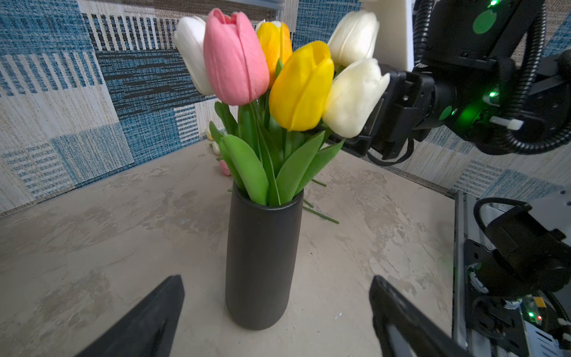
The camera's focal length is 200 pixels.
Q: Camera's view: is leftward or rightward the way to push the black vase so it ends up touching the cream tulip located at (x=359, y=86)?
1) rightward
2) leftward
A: 1
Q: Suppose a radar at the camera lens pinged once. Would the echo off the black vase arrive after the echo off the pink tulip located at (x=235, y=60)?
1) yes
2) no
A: 1
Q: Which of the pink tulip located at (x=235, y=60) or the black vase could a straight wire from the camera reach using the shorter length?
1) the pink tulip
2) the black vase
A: 1
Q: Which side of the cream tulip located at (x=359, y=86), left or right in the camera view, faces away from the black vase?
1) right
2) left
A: 1
